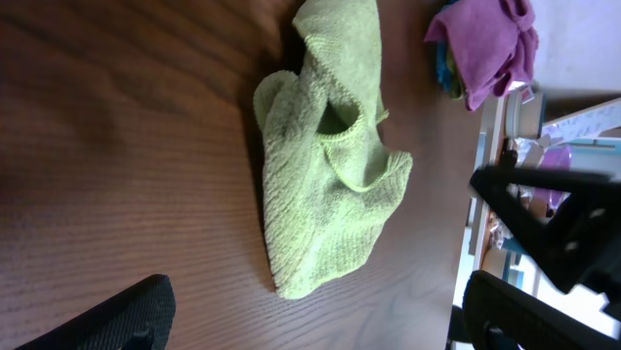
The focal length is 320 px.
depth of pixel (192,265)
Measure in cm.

Depth: 17.2 centimetres.

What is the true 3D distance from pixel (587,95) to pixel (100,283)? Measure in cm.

Roughly 151.9 centimetres.

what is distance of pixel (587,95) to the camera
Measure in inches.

Somewhere near 44.6 inches.

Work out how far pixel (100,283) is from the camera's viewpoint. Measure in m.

0.136 metres, roughly.

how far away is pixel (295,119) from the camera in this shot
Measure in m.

About 0.188 metres from the camera.

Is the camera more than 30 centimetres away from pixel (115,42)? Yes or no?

No

